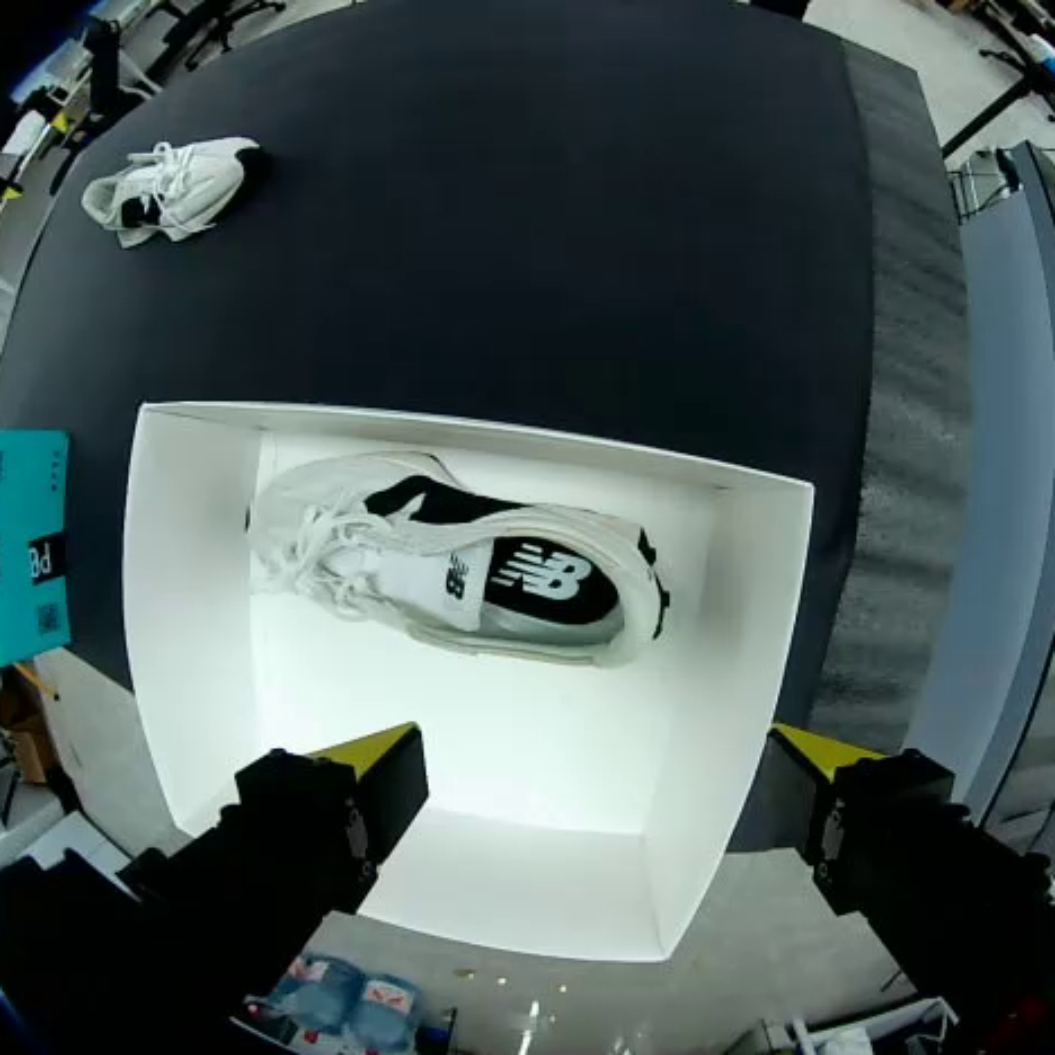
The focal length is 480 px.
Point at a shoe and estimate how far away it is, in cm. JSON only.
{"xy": [373, 535], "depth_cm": 24.3}
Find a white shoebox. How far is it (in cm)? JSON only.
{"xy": [589, 787], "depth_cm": 35.1}
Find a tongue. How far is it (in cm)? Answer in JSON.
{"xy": [445, 587], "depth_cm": 24.6}
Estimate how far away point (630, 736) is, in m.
0.35
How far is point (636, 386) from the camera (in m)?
0.32
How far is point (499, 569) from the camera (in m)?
0.29
